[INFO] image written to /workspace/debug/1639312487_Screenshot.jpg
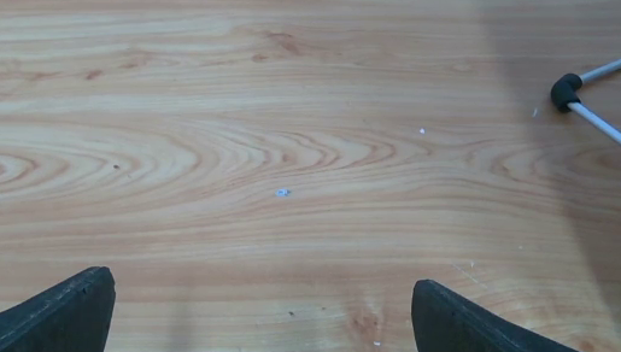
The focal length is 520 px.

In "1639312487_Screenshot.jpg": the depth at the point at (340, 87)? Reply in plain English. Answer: The image puts the point at (340, 87) at a depth of 296 millimetres.
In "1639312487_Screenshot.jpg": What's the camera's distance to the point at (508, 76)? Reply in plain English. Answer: The range from the camera to the point at (508, 76) is 306 millimetres.
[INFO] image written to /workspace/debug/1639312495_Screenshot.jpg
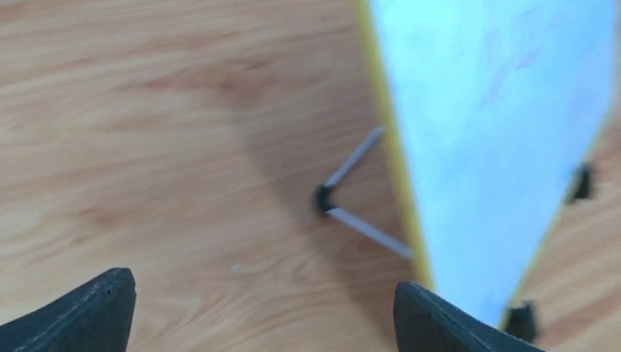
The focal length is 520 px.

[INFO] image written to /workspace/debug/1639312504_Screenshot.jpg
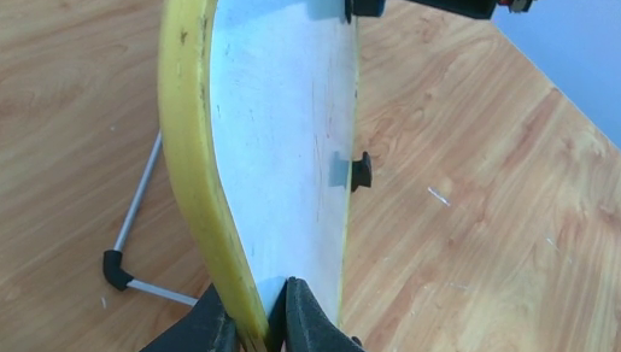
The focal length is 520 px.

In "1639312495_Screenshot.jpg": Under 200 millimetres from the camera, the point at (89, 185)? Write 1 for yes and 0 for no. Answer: 0
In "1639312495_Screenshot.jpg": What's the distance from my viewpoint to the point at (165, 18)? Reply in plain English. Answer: The distance between the lens and the point at (165, 18) is 462 millimetres.
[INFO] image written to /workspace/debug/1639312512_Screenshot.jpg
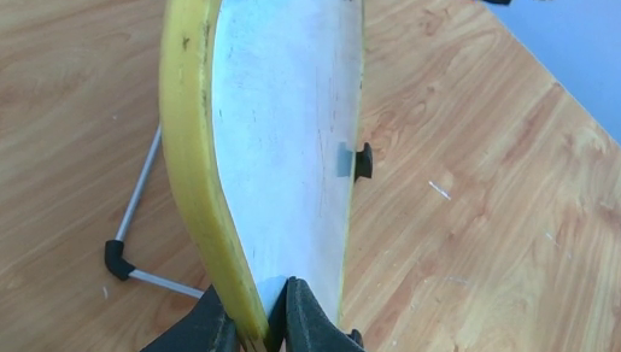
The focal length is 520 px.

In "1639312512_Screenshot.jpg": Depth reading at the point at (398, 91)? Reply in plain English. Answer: The point at (398, 91) sits 542 millimetres from the camera.
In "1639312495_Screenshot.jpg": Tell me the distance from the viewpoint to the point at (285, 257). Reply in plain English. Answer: The estimated depth of the point at (285, 257) from the camera is 347 millimetres.
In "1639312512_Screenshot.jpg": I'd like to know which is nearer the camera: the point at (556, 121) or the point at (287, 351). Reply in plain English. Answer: Depth-wise, of the point at (556, 121) and the point at (287, 351), the nearer is the point at (287, 351).
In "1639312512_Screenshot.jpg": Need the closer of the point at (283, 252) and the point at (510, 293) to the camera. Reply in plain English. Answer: Looking at the point at (283, 252) and the point at (510, 293), the camera sits closer to the point at (283, 252).
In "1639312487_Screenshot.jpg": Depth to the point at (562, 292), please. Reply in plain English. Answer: The range from the camera to the point at (562, 292) is 231 millimetres.
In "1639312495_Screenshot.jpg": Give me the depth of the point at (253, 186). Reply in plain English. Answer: In camera coordinates, the point at (253, 186) has a depth of 376 millimetres.
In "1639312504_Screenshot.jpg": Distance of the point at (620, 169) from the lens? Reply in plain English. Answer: From the look of it, the point at (620, 169) is 729 millimetres from the camera.
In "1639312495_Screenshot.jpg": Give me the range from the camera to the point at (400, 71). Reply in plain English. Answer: The distance from the camera to the point at (400, 71) is 198 millimetres.
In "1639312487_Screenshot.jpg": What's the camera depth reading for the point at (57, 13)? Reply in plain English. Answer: Looking through the camera, the point at (57, 13) is about 322 millimetres away.
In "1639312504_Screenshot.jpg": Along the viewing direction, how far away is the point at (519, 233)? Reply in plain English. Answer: Along the camera's viewing axis, the point at (519, 233) is 528 millimetres out.
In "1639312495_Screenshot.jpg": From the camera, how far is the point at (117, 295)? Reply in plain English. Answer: The point at (117, 295) lies at roughly 126 millimetres from the camera.
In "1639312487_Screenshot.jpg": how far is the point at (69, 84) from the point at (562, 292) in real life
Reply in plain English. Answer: The 3D distance between the point at (562, 292) and the point at (69, 84) comes to 272 millimetres.
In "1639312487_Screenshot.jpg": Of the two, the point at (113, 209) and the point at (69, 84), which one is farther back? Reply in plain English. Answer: Ranking the point at (113, 209) and the point at (69, 84) by depth, the farther comes out as the point at (69, 84).
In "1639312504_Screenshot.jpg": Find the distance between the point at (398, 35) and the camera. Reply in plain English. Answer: The distance from the camera to the point at (398, 35) comes out to 614 millimetres.
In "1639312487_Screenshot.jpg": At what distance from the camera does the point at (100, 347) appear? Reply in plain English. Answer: The estimated depth of the point at (100, 347) from the camera is 132 millimetres.
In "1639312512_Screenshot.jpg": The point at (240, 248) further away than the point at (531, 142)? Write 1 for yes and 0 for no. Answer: 0
